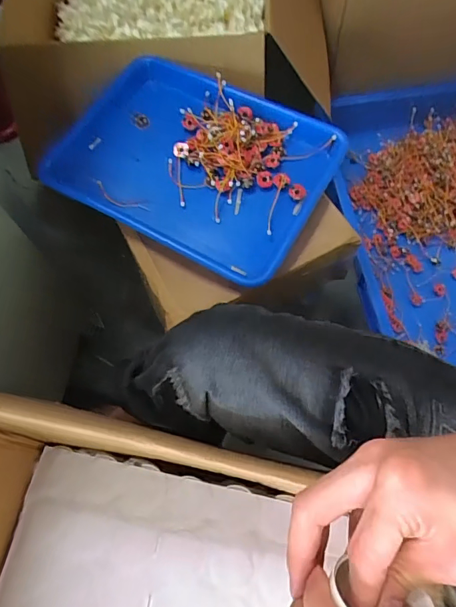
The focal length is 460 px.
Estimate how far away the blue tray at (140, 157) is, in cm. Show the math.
Endpoints: (91, 106), (309, 219)
Actual size ≈ 31.8 cm
Size in pixels = √((309 - 91)² + (219 - 106)²) = 246 px
Depth = focal length · actual size / size in pixels = 460 · 31.8 / 246 = 59.5 cm
